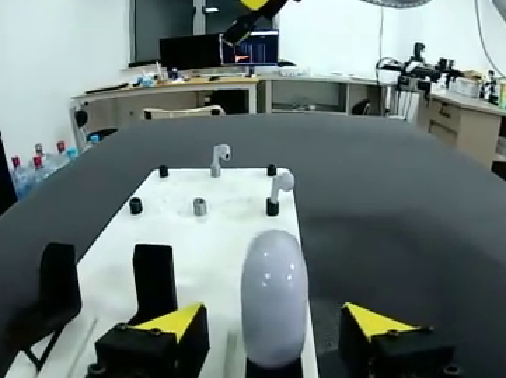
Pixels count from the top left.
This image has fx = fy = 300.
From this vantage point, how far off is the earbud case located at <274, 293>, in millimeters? Around 89 mm.
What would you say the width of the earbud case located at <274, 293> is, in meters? I'd say 0.022 m.
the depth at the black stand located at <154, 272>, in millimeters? 132 mm.
